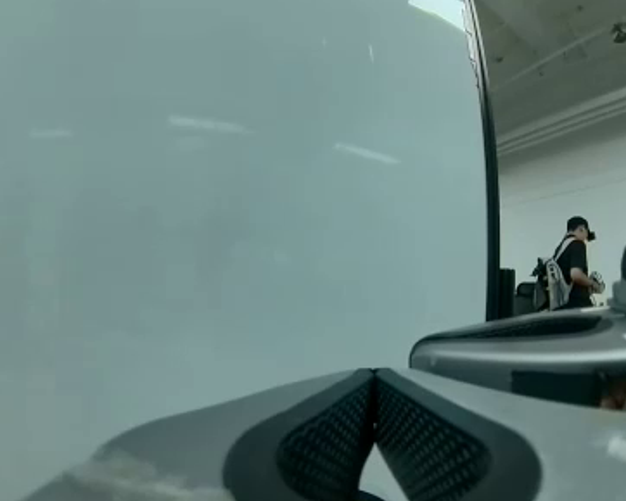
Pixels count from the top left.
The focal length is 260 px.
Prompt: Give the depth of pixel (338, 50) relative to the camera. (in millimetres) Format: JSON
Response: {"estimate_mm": 196}

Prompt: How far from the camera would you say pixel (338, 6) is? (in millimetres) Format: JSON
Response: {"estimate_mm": 195}

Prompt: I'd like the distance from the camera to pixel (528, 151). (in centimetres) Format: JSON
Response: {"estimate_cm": 243.5}

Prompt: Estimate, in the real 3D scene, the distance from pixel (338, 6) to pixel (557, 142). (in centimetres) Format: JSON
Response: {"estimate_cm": 345.8}

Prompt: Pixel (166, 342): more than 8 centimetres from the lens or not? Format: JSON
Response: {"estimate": true}

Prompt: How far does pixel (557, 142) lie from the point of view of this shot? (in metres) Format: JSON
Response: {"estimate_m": 2.025}

